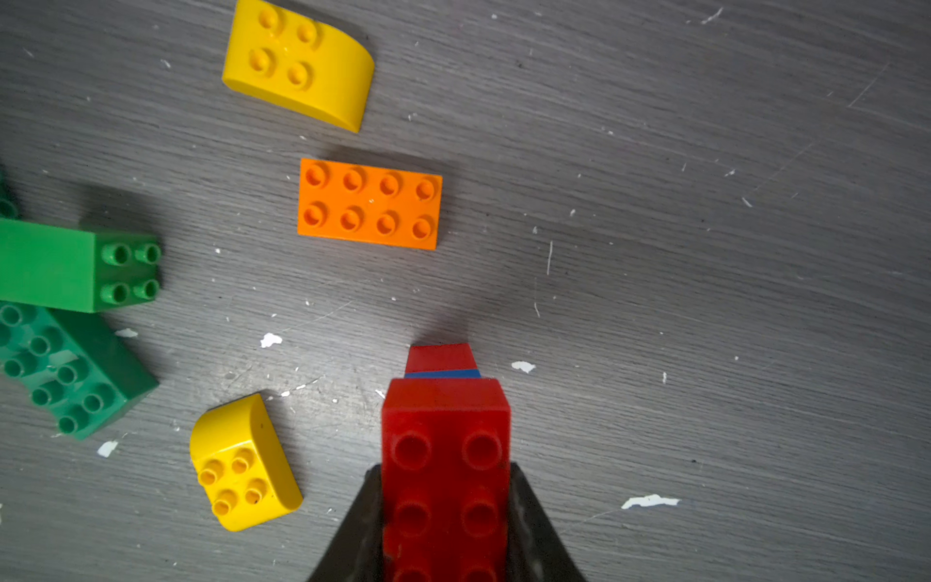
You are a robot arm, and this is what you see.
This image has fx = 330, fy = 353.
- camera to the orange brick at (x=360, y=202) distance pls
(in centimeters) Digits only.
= 14.3
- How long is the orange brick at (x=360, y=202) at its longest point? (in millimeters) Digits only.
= 61
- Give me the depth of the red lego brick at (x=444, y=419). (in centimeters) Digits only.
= 7.2
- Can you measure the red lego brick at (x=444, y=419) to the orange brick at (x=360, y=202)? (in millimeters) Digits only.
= 102
